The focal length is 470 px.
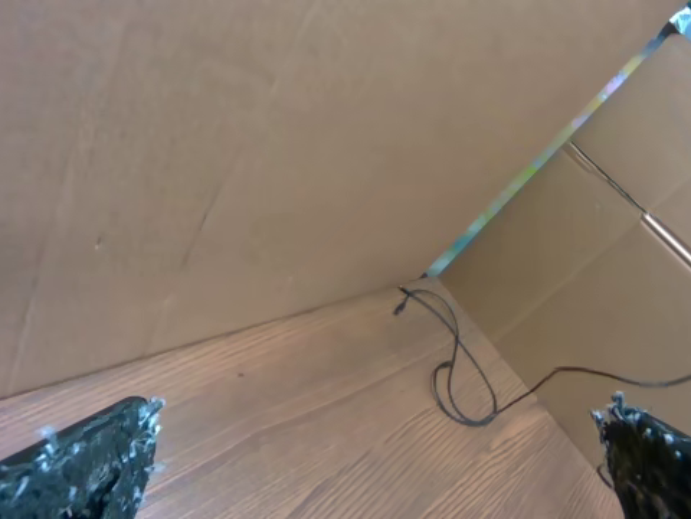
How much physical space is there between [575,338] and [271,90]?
83.7 cm

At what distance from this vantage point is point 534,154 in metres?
0.914

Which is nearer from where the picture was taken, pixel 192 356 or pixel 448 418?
pixel 192 356

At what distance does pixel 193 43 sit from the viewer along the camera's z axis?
345 mm

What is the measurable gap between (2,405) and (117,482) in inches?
21.91

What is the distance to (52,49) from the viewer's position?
29.9 cm

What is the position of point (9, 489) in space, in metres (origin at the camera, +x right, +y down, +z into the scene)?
(-0.043, 0.030, 0.064)

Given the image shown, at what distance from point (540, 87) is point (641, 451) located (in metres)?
0.735

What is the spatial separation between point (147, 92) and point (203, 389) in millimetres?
424

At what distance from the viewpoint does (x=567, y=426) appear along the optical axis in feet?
3.262

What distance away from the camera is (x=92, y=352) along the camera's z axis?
1.849ft

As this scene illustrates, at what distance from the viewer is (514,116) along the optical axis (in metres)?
0.726

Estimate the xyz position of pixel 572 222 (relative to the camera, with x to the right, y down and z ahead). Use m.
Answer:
(0.472, -0.076, 0.932)

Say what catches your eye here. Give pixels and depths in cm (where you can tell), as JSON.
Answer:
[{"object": "thin cable", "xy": [439, 378]}, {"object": "cardboard wall", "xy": [213, 144], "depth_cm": 42.9}]

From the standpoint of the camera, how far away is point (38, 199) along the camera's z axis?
1.223ft

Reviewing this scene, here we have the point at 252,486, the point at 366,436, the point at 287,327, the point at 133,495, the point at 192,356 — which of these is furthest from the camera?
the point at 287,327

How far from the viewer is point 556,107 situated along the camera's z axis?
79.0 cm

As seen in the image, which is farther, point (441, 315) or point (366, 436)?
point (441, 315)
